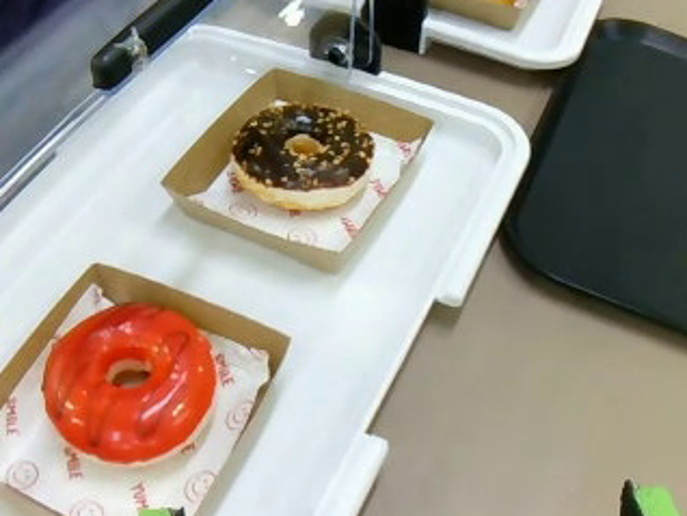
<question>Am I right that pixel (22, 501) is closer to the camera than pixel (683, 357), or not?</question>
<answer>yes</answer>
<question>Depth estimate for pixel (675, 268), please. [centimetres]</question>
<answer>50.1</answer>
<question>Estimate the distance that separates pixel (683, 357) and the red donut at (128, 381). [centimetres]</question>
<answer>32.9</answer>
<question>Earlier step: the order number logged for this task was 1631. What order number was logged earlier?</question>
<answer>Order number 1631.</answer>
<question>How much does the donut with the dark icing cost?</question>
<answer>I can't tell its price from the photo.</answer>
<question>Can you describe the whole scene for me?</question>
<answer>A white tray holds two open cardboard containers lined with printed paper, one with a glossy red donut and the other with a dark brown donut topped with light bits. A black tray lies on the brownish surface to the right, and part of another white tray is visible at the top. Clear panels with black fittings are at the upper left, and bright green tips show at the bottom edge.</answer>
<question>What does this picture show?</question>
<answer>It shows two iced donuts in separate cardboard trays on a white tray, with a black tray on the surface beside it.</answer>
